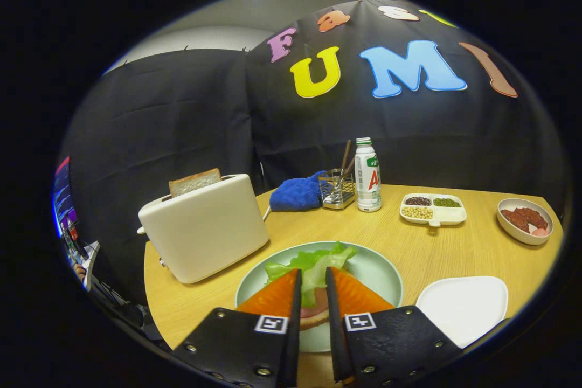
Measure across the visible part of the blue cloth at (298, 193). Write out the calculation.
Real span ~ 15.5 cm
Opposite edges: (269, 201), (319, 189)
Span in pixels = sqrt((319 - 269)**2 + (201 - 189)**2) = 51 px
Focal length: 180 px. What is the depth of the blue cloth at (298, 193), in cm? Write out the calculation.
Depth = focal length * real span / span in pixels = 180 * 15.5 / 51 = 54.7 cm
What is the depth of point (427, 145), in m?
0.48
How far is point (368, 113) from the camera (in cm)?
57.0
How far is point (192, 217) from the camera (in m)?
0.23
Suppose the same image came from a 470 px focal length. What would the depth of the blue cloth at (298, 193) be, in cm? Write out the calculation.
Depth = focal length * real span / span in pixels = 470 * 15.5 / 51 = 142.8 cm
